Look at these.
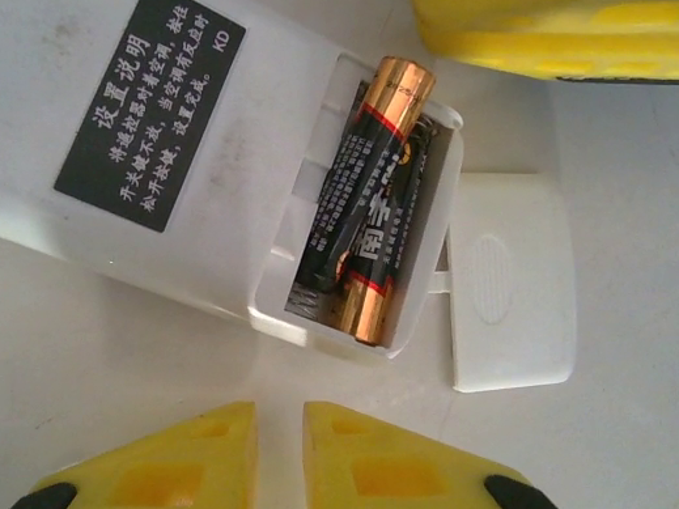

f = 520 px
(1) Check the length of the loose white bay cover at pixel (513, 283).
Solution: approx. 48 millimetres
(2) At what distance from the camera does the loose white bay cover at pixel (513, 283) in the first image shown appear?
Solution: approx. 115 millimetres
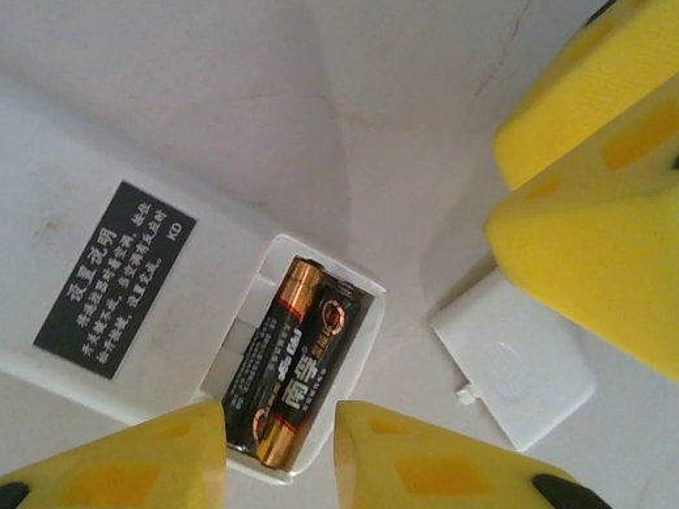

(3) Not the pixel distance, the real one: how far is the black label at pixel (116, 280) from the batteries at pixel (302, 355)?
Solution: approx. 45 millimetres
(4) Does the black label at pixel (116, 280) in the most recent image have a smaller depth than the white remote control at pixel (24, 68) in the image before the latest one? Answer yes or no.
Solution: no
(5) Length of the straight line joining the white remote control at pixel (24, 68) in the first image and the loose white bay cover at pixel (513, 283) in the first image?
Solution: approx. 105 millimetres
